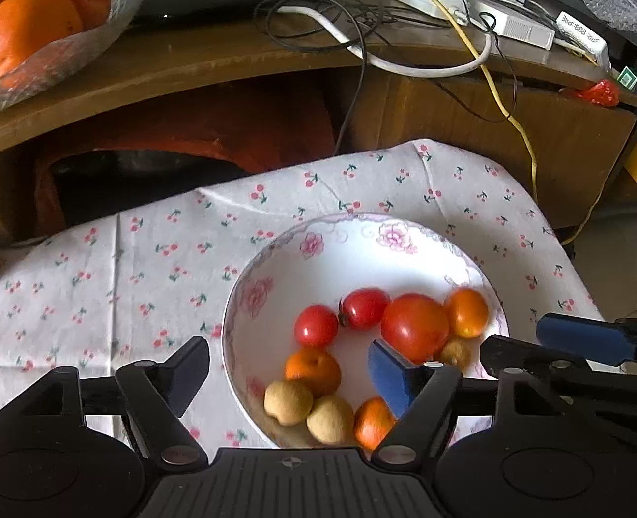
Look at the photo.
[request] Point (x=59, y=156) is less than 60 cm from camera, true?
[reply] yes
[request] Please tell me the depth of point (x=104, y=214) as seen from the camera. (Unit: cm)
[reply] 32.8
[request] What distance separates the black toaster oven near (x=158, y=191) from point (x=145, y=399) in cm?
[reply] not in the image
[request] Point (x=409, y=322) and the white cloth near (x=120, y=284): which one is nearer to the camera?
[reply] point (x=409, y=322)
